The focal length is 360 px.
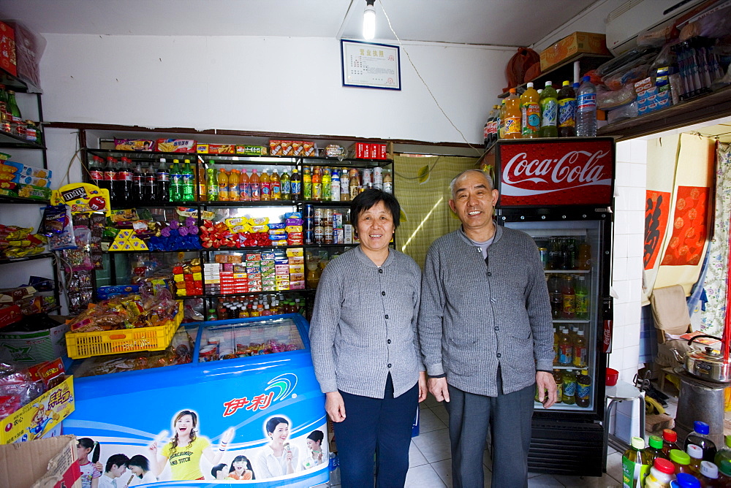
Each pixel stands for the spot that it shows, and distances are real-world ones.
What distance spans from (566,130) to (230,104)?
265 cm

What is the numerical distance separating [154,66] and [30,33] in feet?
2.63

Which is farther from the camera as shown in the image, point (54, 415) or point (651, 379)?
point (651, 379)

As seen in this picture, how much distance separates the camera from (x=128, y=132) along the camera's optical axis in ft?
10.00

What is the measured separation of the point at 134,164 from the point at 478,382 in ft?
10.6

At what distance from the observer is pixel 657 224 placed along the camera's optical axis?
352cm

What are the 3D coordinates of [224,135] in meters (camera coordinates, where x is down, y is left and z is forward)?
(-0.95, 1.23, 3.16)

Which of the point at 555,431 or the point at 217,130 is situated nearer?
the point at 555,431

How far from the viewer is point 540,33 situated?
3.32m

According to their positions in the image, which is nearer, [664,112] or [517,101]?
[664,112]

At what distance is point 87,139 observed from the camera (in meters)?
2.96

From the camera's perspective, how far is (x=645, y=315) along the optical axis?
152 inches

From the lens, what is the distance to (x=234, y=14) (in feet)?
9.00

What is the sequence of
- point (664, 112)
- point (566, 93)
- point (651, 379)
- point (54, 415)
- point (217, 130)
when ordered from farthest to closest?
point (651, 379), point (217, 130), point (566, 93), point (664, 112), point (54, 415)

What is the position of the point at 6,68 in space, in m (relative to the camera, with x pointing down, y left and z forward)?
(-1.17, 2.38, 2.40)

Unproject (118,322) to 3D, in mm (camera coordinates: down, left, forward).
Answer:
(404, 1270, 1861)

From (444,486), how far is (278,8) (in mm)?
3476

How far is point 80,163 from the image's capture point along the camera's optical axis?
2.92 m

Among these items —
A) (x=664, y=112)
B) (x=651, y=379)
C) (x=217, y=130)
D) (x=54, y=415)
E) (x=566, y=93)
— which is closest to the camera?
(x=54, y=415)

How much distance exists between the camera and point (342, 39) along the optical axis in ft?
10.8

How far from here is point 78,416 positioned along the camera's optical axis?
5.49ft

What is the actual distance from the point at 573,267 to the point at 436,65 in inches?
90.2

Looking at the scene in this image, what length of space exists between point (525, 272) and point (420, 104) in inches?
92.4
